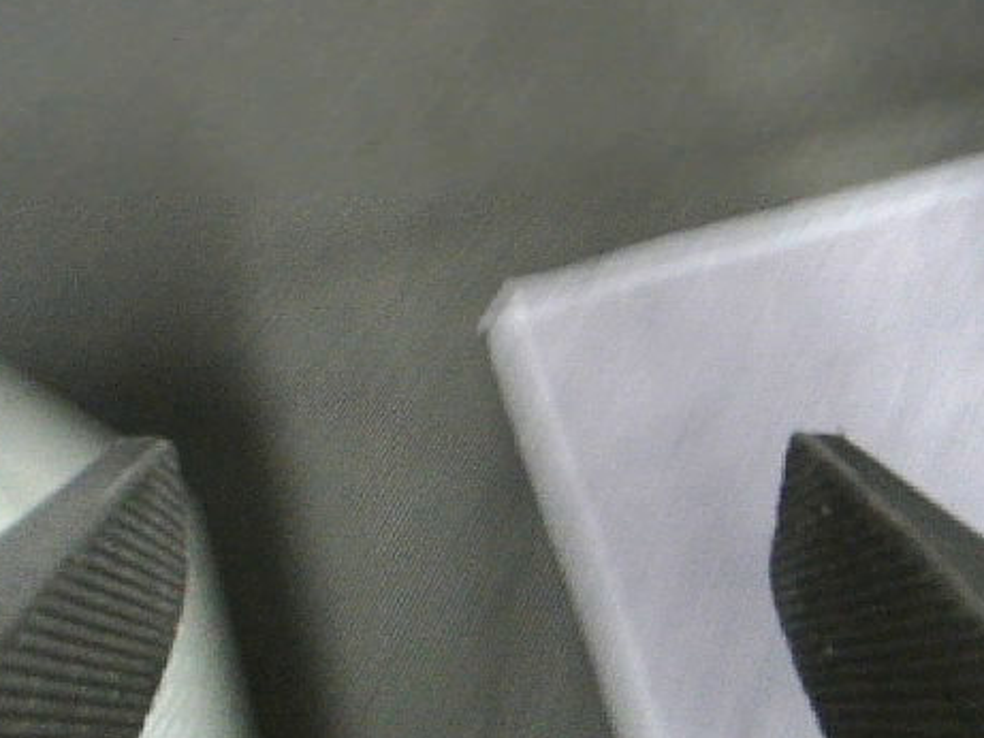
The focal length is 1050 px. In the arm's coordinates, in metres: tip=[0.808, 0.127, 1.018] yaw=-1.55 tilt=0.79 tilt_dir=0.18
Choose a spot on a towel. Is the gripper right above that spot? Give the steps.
Towel: at (865, 346)
Spot straight below the gripper: (580, 641)
Gap right in the picture ≈ 0.114 m
Gap up in the picture ≈ 0.107 m
Picture right, in the arm's axes = (cos(yaw), sin(yaw)) = (cos(-1.55), sin(-1.55)) = (0.021, -1.000)
Picture up, in the arm's axes = (-sin(yaw), cos(yaw)) = (1.000, 0.021)
Move = gap right × picture right + gap up × picture up = 0.114 × (0.021, -1.000) + 0.107 × (1.000, 0.021) = (0.109, -0.112) m
Target = tip + move = (0.808, 0.127) + (0.109, -0.112) = (0.917, 0.015) m
Distance to move = √(0.109² + (-0.112)²) = 0.156 m
Lined up (within 0.02 m)? 0.156 ≥ 0.02, so no
